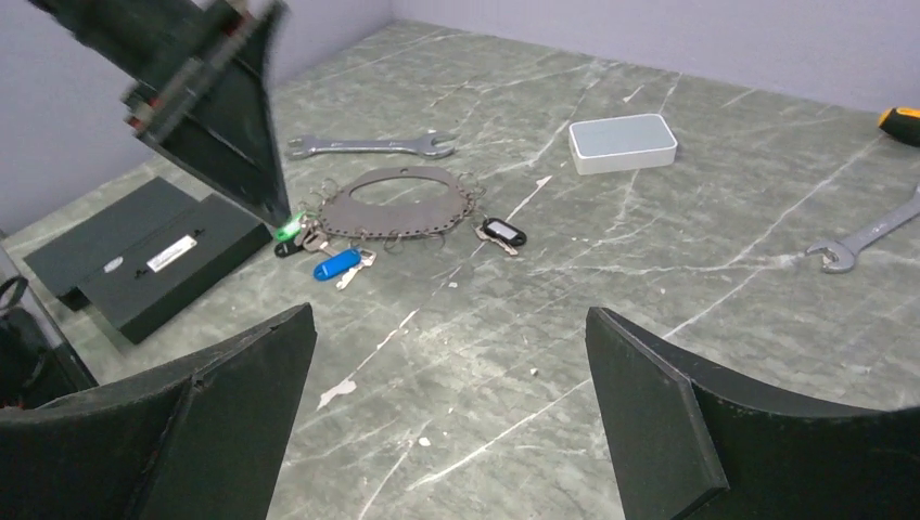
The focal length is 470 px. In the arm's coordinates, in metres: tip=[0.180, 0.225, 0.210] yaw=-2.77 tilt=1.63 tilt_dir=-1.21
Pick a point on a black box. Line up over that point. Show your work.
Black box: pixel (174, 264)
Going straight down, the gripper lands at: (507, 507)
Gap right in the image ≈ -0.310 m
Gap up in the image ≈ 0.217 m
Image right, in the arm's axes = (cos(yaw), sin(yaw)) = (cos(-2.77), sin(-2.77)) = (-0.932, -0.363)
Image up, in the arm's axes = (-sin(yaw), cos(yaw)) = (0.363, -0.932)
Move = gap right * image right + gap up * image up = -0.310 * (-0.932, -0.363) + 0.217 * (0.363, -0.932) = (0.368, -0.090) m
Goal = tip + move = (0.180, 0.225) + (0.368, -0.090) = (0.548, 0.135) m
Length of the move = sqrt(0.368^2 + (-0.090)^2) = 0.379 m
Lined up already (within 0.02 m)? 0.379 >= 0.02, so no
